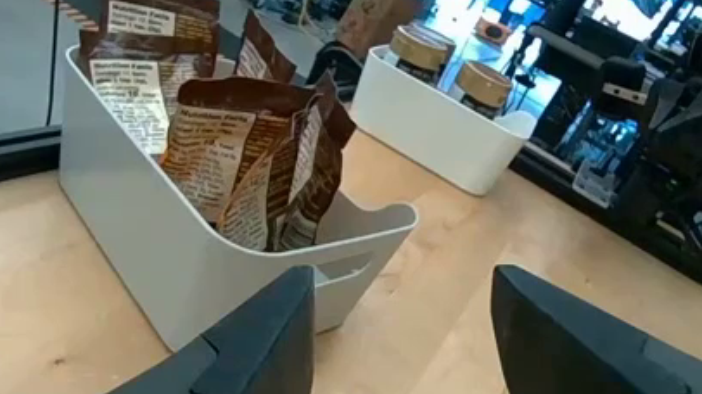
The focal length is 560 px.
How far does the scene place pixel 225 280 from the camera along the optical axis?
0.782 ft

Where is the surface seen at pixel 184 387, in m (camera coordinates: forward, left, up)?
(0.062, 0.018, -0.021)

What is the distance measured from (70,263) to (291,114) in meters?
0.138

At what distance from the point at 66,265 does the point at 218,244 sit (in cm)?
11.1

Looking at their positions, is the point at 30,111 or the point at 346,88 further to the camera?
the point at 30,111

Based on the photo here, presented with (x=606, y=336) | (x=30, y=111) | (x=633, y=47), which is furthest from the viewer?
(x=30, y=111)

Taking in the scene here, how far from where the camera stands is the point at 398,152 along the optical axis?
610mm

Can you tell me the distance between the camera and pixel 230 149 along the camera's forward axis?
0.272m

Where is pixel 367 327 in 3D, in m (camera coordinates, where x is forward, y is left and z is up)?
(0.345, -0.010, -0.080)

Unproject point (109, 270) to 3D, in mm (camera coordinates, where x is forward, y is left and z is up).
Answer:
(296, 128, -39)

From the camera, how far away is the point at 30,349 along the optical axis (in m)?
0.237

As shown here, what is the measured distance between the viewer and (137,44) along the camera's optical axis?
1.112 ft

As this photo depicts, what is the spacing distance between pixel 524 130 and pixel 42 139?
477 mm

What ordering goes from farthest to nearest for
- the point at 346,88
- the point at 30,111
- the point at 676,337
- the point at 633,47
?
the point at 30,111 > the point at 633,47 > the point at 346,88 > the point at 676,337

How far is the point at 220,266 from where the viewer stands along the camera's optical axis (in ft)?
0.766

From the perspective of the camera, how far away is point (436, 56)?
23.36 inches

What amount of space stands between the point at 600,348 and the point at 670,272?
26.71 inches

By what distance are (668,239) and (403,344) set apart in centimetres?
48.9

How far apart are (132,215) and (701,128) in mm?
496

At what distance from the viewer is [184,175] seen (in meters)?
0.275

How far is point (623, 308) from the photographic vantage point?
0.521 m

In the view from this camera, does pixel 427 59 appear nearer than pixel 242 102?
No

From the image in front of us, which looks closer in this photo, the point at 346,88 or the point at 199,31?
the point at 199,31
